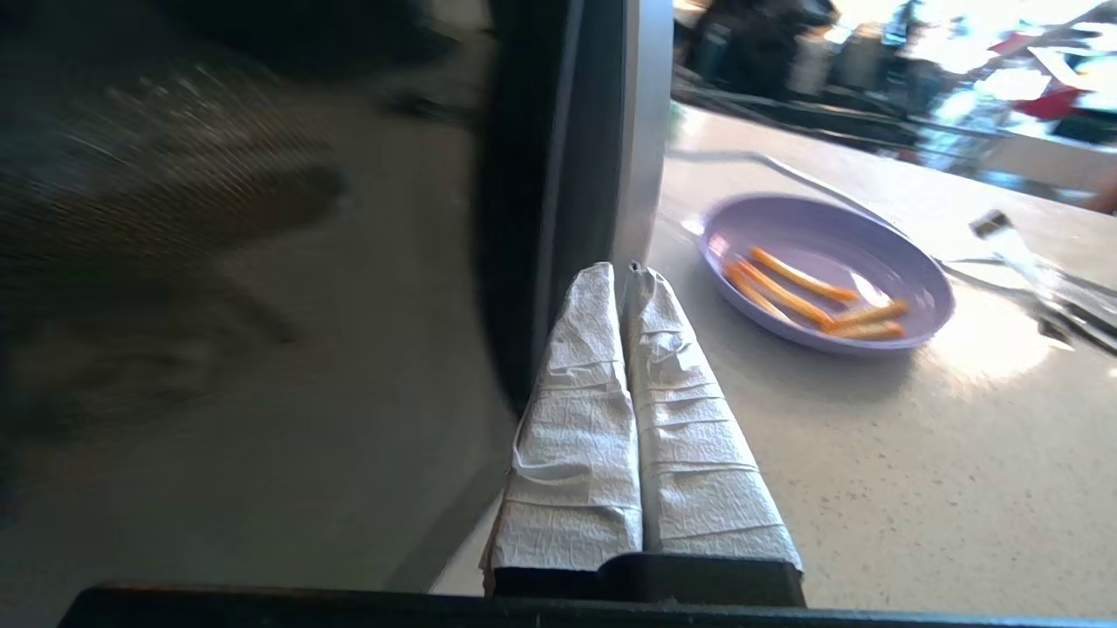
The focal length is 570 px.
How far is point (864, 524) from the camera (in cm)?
31.4
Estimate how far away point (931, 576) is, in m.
0.29
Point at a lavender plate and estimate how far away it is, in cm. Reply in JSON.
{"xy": [820, 236], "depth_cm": 49.8}
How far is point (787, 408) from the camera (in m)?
0.38
